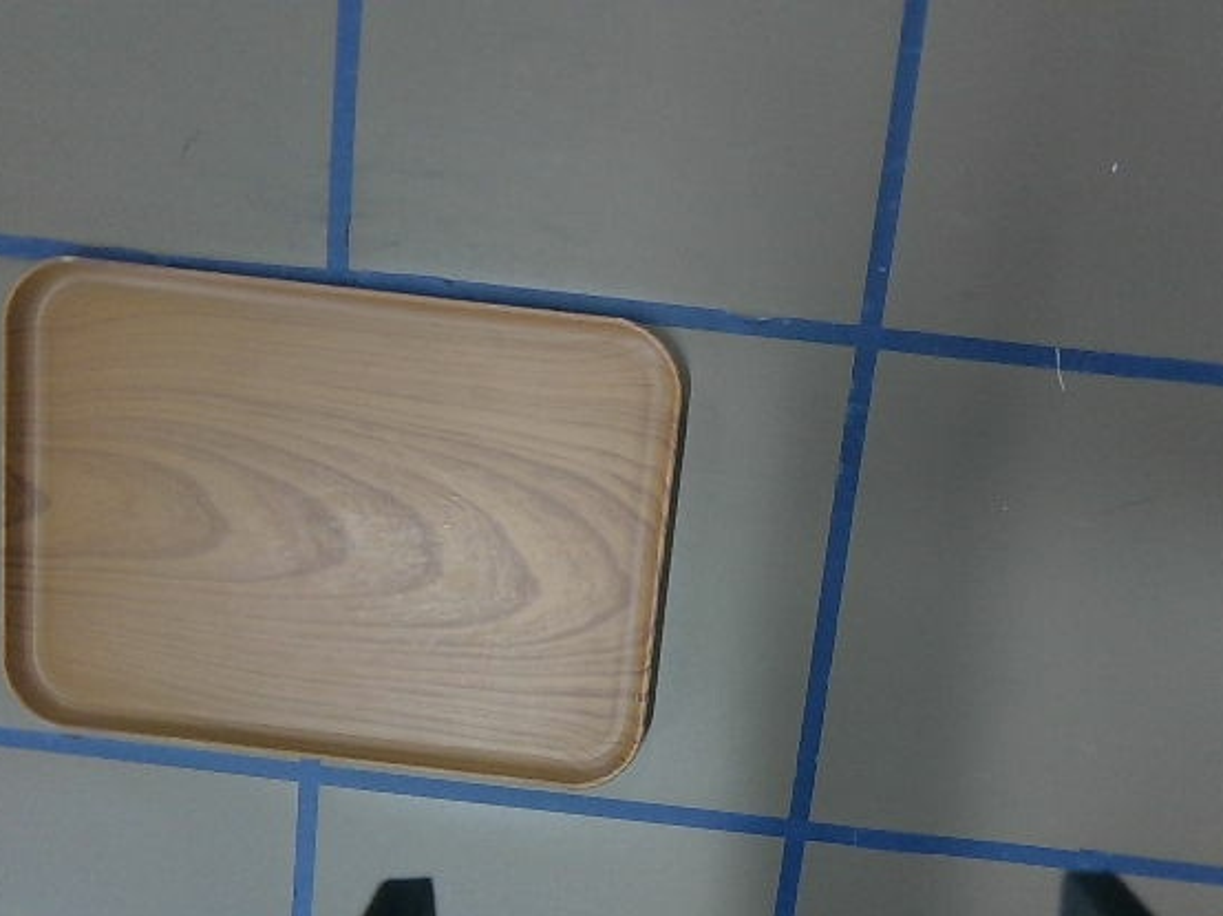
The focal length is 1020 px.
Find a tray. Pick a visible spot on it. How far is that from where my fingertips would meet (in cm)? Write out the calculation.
Where the fingertips would meet: pixel (740, 899), depth ≈ 16.0 cm
Tray: pixel (318, 519), depth ≈ 48.3 cm
Forward = object depth − fingertip depth = 48.3 − 16.0 = 32.3 cm
Right of the fingertips ≈ -17.6 cm
Down from the fingertips ≈ -6.2 cm
Total distance = √(forward² + right² + down²) = √(32.3² + (-17.6)² + (-6.2)²) = 37.3 cm
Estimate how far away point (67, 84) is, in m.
0.45
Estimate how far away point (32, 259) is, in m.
0.47
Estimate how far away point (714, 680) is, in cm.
49.3
